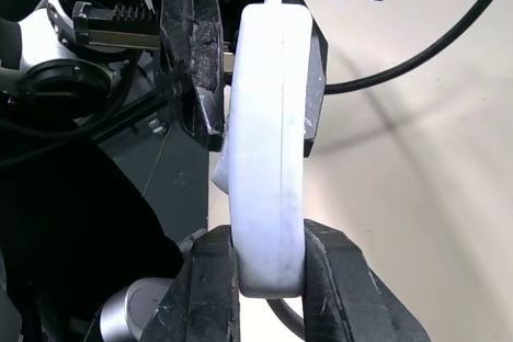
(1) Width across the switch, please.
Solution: Maybe 15 mm.
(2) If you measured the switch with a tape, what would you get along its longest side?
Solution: Somewhere around 62 mm.
